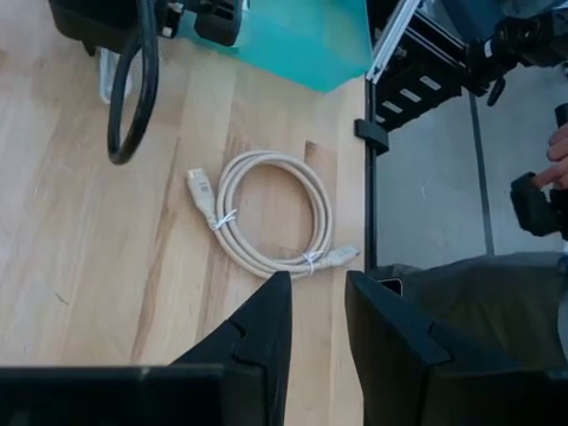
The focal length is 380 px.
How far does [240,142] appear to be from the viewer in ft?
1.283

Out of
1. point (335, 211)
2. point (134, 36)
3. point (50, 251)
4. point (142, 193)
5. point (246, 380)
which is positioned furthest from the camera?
point (335, 211)

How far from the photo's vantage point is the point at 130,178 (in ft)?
1.050

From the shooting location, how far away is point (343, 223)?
436 millimetres

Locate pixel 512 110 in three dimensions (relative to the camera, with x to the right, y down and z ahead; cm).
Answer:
(164.6, -73.6, 275.4)

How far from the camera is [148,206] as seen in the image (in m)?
0.321

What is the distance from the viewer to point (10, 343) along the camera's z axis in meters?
0.246

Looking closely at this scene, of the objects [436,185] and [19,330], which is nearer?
[19,330]

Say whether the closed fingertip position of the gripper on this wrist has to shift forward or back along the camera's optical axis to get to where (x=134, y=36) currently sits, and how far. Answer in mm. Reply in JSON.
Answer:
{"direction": "forward", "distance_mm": 134}

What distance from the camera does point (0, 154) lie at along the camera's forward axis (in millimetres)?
273

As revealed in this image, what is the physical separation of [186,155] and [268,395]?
1.040 ft

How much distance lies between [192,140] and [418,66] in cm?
46.5

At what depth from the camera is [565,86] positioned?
341.9cm

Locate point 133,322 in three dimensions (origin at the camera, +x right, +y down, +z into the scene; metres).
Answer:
(-0.115, 0.083, 0.289)

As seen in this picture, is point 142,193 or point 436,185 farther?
point 436,185

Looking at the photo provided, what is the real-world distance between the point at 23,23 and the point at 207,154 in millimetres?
180

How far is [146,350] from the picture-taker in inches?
11.38

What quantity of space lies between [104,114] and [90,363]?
200 millimetres

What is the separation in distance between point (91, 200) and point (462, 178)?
217.8cm

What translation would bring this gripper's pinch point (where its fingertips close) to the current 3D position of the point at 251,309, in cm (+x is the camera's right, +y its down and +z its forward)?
(-1.6, 0.0, -3.0)

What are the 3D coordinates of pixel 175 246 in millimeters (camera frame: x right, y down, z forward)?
(-92, 29, 324)

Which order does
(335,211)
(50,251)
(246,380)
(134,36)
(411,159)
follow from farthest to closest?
(411,159) > (335,211) > (50,251) > (134,36) > (246,380)

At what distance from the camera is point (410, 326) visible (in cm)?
7.2

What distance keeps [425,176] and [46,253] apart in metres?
1.922

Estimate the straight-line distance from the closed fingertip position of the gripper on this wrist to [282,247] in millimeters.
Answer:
273

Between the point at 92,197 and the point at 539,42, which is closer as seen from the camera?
the point at 92,197

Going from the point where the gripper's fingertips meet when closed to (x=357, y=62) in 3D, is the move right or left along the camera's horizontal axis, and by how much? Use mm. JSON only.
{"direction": "right", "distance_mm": 73}
